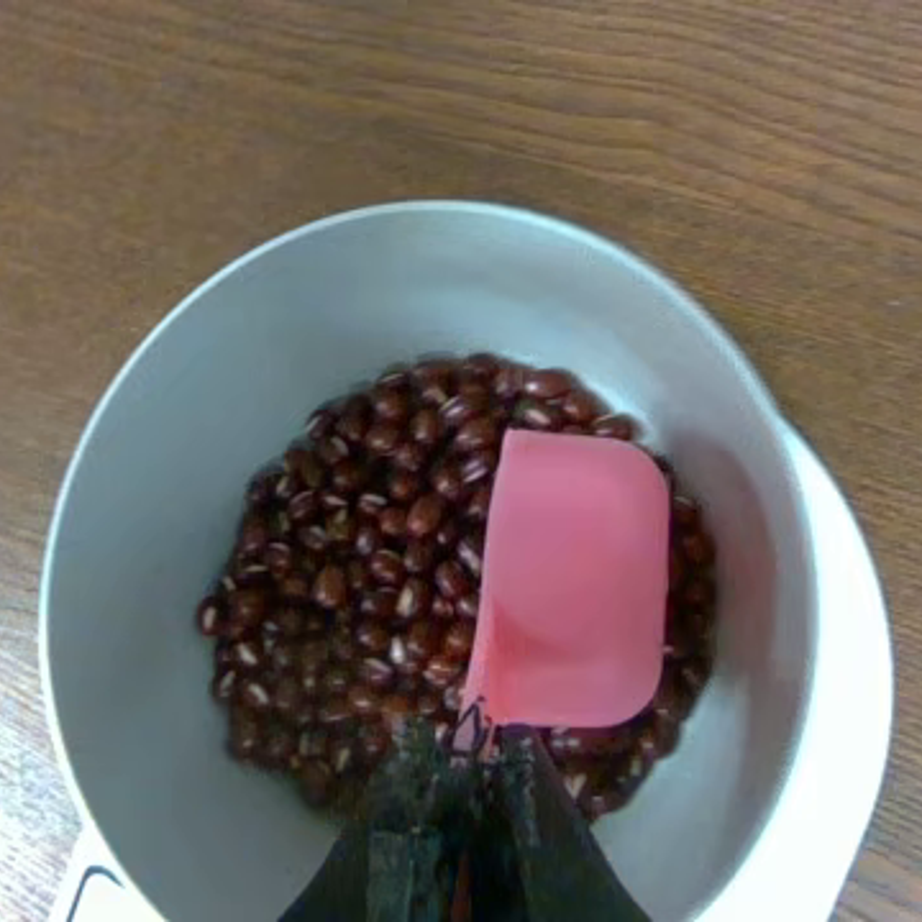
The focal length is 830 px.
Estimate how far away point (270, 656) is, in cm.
15.8
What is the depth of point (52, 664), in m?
0.133
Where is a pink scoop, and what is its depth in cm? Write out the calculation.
Location: (572, 598)
Endpoints: (558, 723), (584, 435)
Size in pixels = sqrt((584 - 558)**2 + (723 - 435)**2) = 289 px
Real size ~ 4.1 cm
Distance = focal length * real size / size in pixels = 830 * 4.1 / 289 = 11.8 cm
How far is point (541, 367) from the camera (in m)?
0.161
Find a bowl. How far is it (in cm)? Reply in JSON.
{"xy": [405, 280], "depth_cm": 14.5}
